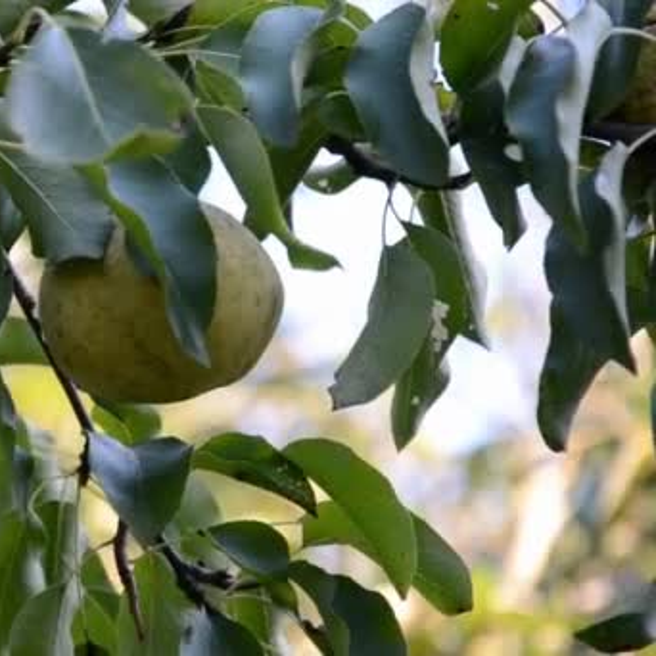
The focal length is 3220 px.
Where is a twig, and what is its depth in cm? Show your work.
Pixel: (56, 371)
Endpoints: (10, 265), (87, 484)
Span in pixels = sqrt((87 - 10)**2 + (484 - 265)**2) = 232 px
Actual span ~ 7.6 cm
Distance = focal length * actual span / span in pixels = 3220 * 7.6 / 232 = 105.5 cm
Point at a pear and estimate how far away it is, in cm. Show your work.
Pixel: (139, 325)
Endpoints: (46, 340), (282, 298)
Span in pixels = sqrt((282 - 46)**2 + (340 - 298)**2) = 240 px
Actual span ~ 7.0 cm
Distance = focal length * actual span / span in pixels = 3220 * 7.0 / 240 = 93.9 cm
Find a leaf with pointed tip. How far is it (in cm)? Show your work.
Pixel: (595, 265)
Endpoints: (593, 350), (616, 144)
Span in pixels = sqrt((616 - 593)**2 + (350 - 144)**2) = 207 px
Actual span ~ 5.4 cm
Distance = focal length * actual span / span in pixels = 3220 * 5.4 / 207 = 84.0 cm
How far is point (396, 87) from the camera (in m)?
0.883
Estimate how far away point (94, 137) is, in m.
0.780
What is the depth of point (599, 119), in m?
0.919
